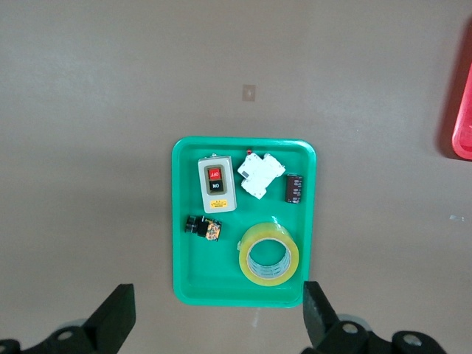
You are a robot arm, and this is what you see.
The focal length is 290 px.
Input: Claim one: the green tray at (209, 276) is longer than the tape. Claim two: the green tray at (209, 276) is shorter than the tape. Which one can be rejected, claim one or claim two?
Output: claim two
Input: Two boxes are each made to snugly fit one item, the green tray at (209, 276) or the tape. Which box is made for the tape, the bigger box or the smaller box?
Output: the smaller box
